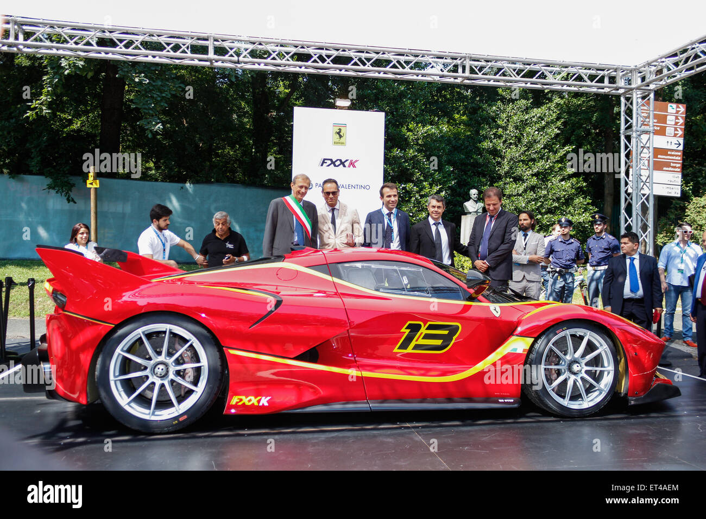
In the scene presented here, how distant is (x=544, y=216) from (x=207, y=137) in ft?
39.3

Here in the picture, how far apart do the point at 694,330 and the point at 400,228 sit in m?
5.99

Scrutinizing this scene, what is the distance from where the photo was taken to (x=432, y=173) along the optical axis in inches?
721

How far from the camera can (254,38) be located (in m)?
8.75

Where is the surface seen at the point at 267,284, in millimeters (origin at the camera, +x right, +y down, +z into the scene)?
(-612, 181, 4074)

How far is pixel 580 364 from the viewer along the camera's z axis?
4301 mm

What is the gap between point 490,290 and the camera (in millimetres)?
4477

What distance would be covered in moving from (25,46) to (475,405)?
8.20m

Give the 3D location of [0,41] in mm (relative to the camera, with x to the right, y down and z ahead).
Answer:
(-4797, -2970, 7758)

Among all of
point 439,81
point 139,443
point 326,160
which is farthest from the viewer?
point 326,160

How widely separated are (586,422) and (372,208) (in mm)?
7865

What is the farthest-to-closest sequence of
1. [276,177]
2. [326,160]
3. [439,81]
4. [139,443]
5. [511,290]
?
[276,177] → [326,160] → [439,81] → [511,290] → [139,443]

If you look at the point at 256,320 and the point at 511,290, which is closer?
the point at 256,320

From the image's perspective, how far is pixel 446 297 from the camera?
4199 mm

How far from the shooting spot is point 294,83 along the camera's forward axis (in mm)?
20375

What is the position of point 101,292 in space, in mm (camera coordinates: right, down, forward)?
(-1672, 222, 3791)

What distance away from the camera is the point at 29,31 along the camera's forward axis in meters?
8.46

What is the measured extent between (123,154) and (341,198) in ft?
35.2

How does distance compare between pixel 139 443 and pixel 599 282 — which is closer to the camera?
pixel 139 443

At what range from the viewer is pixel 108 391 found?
3738 millimetres

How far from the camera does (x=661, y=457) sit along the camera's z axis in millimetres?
3553

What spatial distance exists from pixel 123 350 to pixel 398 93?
52.5 ft

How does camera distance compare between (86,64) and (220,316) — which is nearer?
(220,316)
